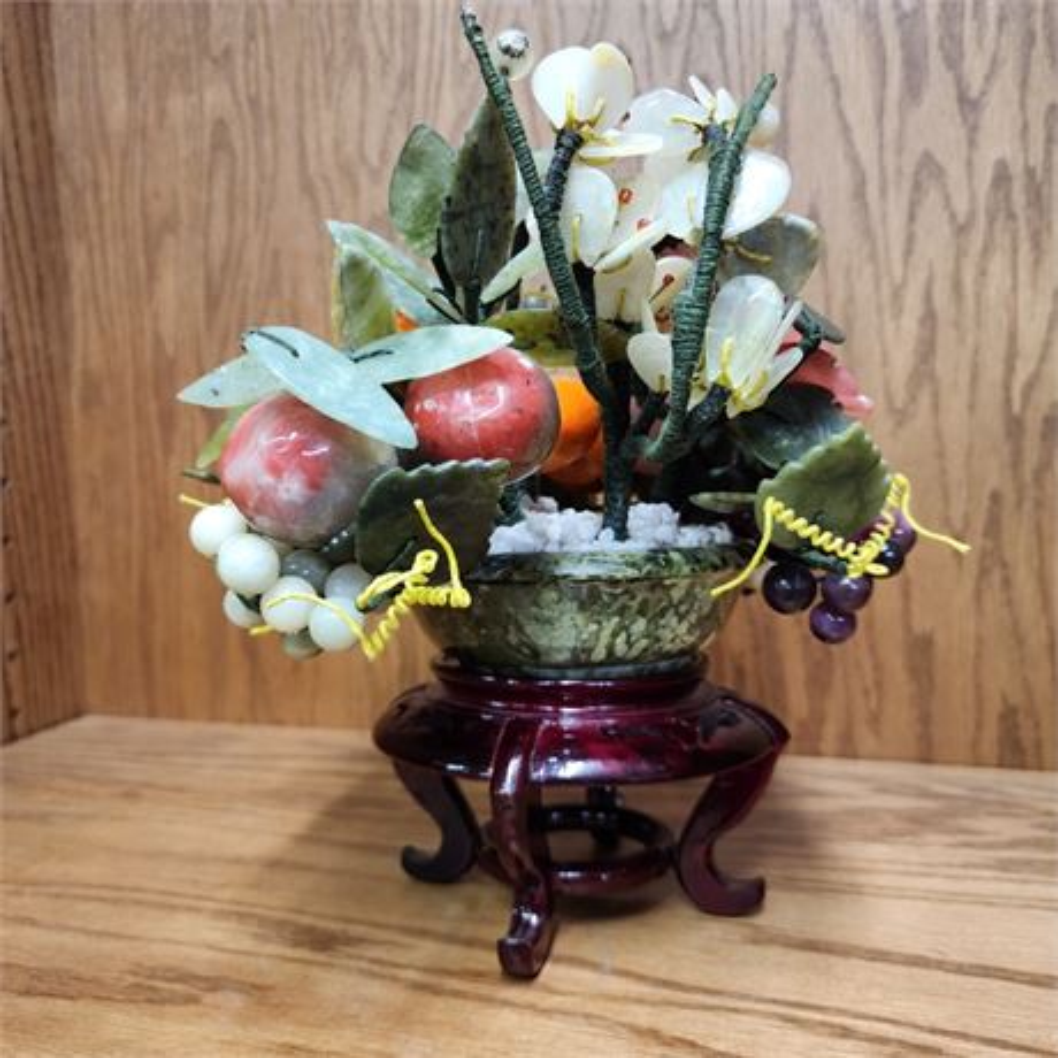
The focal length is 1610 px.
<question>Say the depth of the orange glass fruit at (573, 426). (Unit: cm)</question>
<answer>About 50.3cm</answer>
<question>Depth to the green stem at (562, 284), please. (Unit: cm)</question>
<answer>About 45.8cm</answer>
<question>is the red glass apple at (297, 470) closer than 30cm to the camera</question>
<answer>No</answer>
